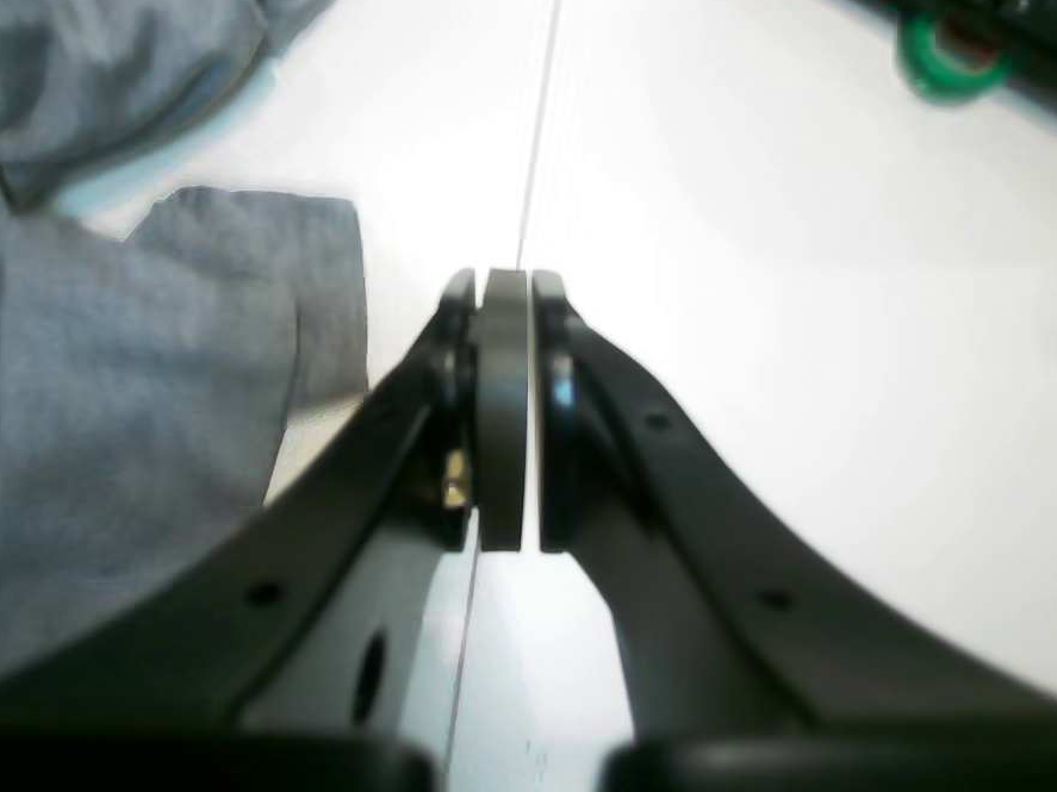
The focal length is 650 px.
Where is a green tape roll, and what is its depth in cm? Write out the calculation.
Position in the image: (952, 79)
Opposite edges: (899, 38), (989, 89)
Size in pixels = sqrt((989 - 899)^2 + (89 - 38)^2) = 103 px
Actual size ≈ 4.6 cm
Distance from the camera = focal length * actual size / size in pixels = 650 * 4.6 / 103 = 29.0 cm
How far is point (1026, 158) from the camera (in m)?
0.295
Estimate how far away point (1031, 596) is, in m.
0.263
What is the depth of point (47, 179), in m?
0.232
